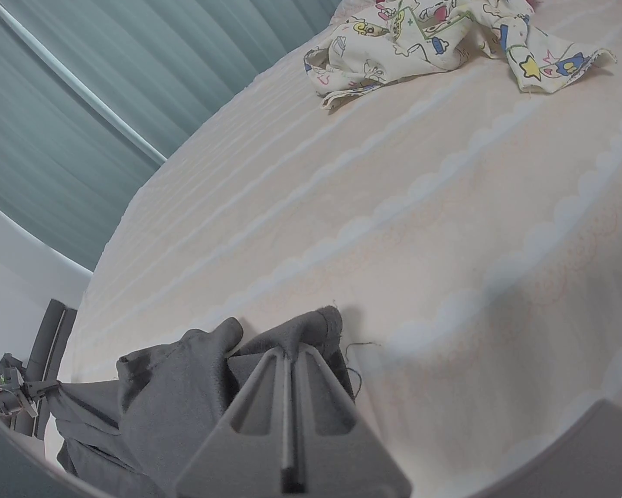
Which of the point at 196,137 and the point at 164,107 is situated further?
the point at 164,107

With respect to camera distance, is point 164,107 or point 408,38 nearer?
point 408,38

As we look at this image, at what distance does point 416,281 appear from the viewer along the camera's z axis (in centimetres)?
12.0

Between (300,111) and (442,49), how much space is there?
0.227 meters

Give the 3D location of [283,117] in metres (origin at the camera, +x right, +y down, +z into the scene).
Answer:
(-0.044, -0.228, 0.351)

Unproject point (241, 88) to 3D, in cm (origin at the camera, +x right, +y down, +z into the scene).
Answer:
(-40.9, -97.9, 112.6)

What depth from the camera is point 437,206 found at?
13.3 centimetres

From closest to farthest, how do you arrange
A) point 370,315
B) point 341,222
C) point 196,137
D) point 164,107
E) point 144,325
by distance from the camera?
point 370,315 < point 341,222 < point 144,325 < point 196,137 < point 164,107

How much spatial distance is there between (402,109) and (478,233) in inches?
6.15

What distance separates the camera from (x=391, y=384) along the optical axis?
100mm

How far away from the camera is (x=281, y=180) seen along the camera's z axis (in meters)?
0.243

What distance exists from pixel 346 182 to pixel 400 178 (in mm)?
47

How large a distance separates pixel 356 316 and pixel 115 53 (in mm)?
1709

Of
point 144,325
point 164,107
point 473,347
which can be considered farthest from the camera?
point 164,107

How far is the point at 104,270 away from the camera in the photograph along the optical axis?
0.605 meters

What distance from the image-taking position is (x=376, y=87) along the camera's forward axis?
24.1cm

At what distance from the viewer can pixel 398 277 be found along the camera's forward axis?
0.126 meters

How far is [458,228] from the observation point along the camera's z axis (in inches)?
4.71

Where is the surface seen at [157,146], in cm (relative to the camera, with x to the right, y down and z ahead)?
(-102.3, -68.2, 120.1)

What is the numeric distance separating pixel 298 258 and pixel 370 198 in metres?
0.071

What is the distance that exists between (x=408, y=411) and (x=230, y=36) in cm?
157.9

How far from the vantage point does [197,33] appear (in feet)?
2.688

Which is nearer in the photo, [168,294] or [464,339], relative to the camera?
[464,339]
